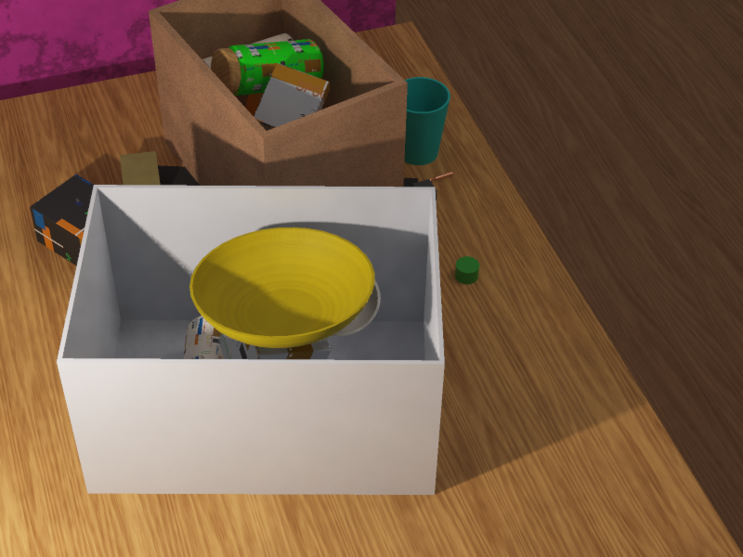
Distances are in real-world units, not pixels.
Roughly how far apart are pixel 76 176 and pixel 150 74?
12.32 inches

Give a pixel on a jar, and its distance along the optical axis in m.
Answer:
[262,62], 1.715 m

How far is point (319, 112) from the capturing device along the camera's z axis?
1.604 metres

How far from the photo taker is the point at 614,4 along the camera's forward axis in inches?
139.71

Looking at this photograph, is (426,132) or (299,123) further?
(426,132)

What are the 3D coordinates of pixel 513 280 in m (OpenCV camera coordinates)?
(0.180, 0.003, 1.724)

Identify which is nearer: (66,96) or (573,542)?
(573,542)

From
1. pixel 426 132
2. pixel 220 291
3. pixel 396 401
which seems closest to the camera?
pixel 396 401

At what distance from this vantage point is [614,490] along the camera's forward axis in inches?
59.05

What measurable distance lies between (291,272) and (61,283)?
0.357 meters

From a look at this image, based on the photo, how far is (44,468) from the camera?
151.2cm

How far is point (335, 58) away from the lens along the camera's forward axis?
177.0 cm

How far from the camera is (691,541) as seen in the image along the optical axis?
1.455m

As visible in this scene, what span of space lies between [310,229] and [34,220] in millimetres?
418

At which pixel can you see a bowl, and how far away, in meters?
[282, 286], 1.507 meters

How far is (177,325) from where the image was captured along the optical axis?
166.0 centimetres

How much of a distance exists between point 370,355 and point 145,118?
551 mm

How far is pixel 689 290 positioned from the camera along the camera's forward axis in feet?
9.272

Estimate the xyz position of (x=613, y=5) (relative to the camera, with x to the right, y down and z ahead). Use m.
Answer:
(0.631, -0.713, 3.546)
